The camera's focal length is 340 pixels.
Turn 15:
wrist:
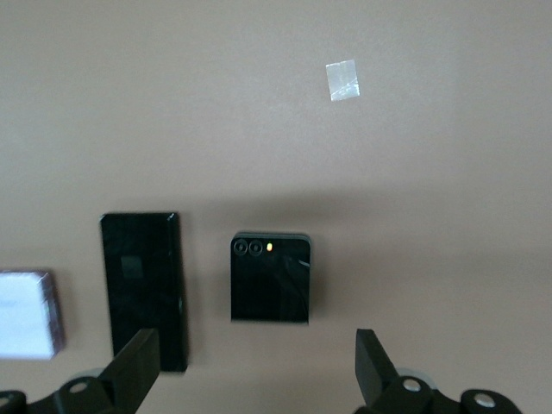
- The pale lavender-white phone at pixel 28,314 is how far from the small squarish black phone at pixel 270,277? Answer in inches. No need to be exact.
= 9
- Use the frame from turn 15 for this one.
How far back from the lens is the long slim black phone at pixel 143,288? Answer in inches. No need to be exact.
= 12
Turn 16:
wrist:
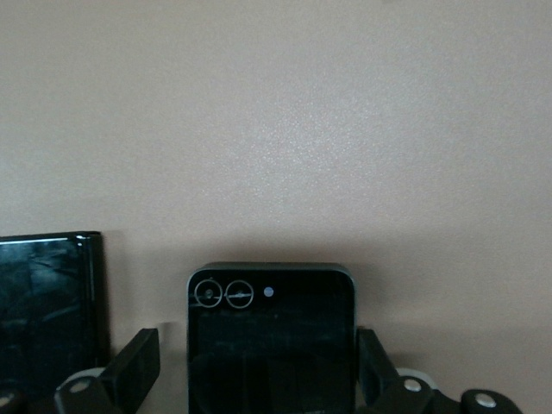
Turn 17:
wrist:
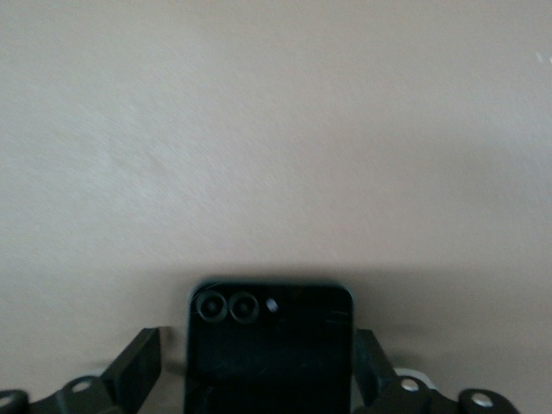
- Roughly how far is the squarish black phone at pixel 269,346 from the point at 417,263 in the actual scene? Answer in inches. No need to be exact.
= 3
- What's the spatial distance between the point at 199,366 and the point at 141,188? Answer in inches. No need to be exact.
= 3
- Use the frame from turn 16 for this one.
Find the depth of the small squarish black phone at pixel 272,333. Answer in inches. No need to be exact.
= 5
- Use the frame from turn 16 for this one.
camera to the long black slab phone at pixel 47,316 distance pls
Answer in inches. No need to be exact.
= 6
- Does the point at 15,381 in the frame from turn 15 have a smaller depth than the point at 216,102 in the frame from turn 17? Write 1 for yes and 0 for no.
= 0
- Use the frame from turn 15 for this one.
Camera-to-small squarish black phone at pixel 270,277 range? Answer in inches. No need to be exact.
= 12
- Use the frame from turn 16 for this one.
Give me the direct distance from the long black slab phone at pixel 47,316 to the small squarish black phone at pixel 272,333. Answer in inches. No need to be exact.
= 4
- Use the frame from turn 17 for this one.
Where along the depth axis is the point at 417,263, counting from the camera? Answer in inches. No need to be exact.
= 6
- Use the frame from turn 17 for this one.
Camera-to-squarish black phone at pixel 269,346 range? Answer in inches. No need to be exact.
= 6
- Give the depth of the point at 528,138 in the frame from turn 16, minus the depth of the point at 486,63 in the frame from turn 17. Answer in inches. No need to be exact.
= -1
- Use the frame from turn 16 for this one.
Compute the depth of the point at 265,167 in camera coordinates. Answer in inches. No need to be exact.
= 6
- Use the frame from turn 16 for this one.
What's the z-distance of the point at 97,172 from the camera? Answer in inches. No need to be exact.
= 6
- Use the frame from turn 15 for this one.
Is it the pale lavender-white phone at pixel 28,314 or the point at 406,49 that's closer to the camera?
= point at 406,49
